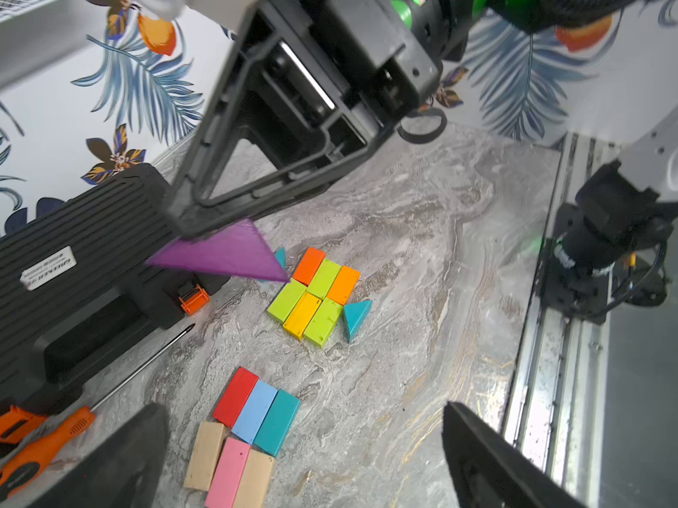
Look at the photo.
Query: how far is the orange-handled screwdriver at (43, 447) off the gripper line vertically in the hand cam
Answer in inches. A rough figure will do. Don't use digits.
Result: ten inches down
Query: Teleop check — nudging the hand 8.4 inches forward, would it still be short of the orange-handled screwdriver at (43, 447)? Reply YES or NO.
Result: NO
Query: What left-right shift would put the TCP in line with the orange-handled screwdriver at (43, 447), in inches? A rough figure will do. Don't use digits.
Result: twelve inches left
